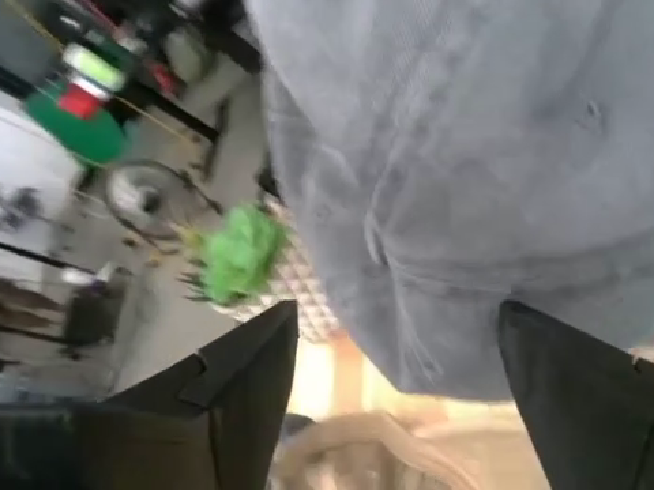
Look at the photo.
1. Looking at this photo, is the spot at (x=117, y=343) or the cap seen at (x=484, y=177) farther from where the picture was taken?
spot at (x=117, y=343)
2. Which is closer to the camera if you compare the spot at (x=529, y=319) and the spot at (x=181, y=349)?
spot at (x=529, y=319)
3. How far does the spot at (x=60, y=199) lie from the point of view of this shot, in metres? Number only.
4.51
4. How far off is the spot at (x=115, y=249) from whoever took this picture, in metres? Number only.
3.74
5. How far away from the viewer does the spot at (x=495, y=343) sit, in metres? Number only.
0.11
